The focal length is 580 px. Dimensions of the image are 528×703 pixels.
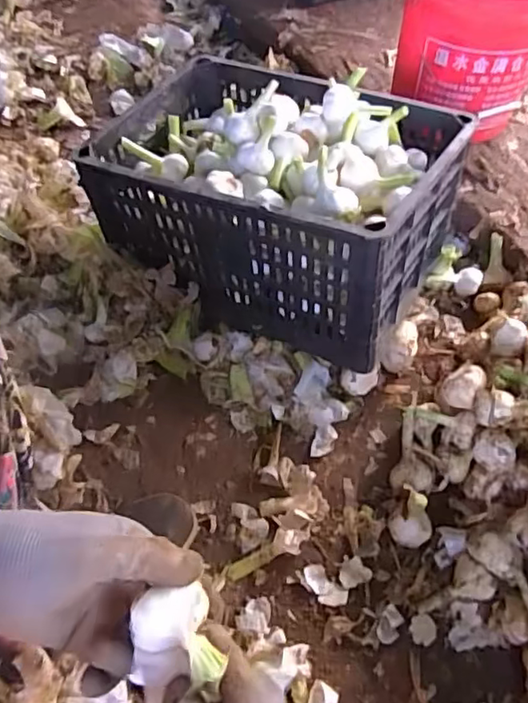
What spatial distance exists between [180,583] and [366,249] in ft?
1.395

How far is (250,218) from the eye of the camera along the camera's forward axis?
2.300 ft

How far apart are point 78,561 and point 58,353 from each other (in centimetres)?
56.7

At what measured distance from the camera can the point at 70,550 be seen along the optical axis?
31.7 centimetres

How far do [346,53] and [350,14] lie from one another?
0.610ft

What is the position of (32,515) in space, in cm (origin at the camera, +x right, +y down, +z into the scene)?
(-13.4, 9.5, 33.4)

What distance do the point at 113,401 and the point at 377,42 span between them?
3.250 ft

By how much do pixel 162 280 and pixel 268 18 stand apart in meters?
0.824

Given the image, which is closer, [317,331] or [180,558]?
[180,558]

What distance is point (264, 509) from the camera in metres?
0.735

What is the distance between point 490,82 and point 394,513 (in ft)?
2.349

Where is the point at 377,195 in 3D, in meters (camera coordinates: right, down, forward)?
(0.146, -0.201, 0.747)

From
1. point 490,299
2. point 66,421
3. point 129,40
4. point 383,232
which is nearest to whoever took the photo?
point 383,232

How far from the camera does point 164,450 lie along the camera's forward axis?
79.1 centimetres

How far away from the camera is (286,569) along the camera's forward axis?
0.711 m

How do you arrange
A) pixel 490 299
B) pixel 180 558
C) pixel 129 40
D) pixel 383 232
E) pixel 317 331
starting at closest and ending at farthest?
pixel 180 558 < pixel 383 232 < pixel 317 331 < pixel 490 299 < pixel 129 40

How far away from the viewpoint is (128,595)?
35.3 cm

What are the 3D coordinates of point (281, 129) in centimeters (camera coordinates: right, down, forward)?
(2.4, -30.6, 79.9)

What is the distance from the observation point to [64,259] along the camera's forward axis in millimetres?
910

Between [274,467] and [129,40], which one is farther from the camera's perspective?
[129,40]

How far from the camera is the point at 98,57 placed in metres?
1.325

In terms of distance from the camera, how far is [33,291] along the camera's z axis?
2.957 ft

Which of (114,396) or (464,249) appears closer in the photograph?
(114,396)
